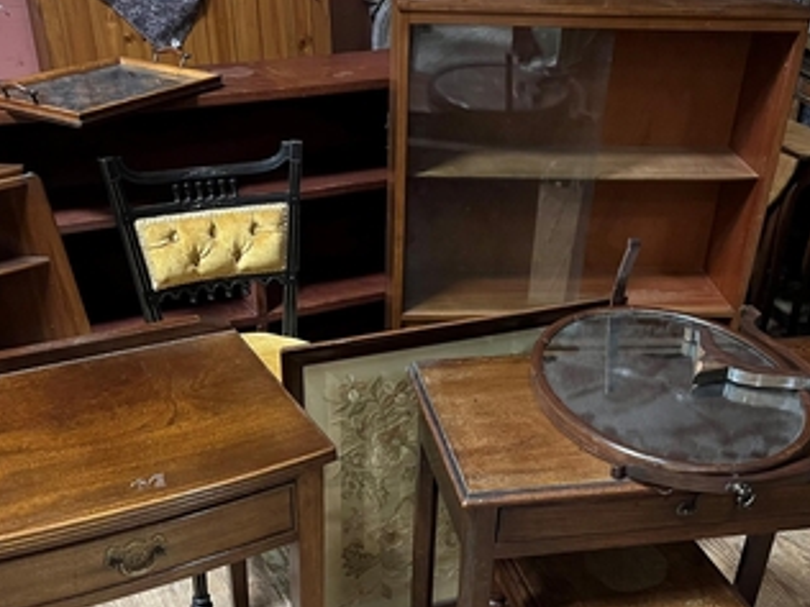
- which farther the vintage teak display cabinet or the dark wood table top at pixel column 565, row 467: The vintage teak display cabinet
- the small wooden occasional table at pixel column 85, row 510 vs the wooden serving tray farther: The wooden serving tray
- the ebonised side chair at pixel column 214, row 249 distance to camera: 8 ft
